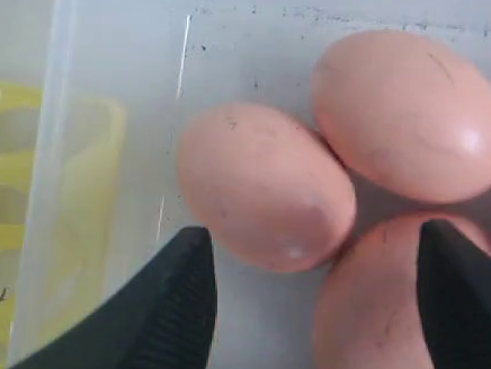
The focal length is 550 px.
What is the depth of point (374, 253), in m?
0.14
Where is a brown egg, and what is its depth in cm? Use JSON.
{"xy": [260, 179], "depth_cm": 14.8}
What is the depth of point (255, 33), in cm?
20.0
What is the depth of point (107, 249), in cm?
18.9
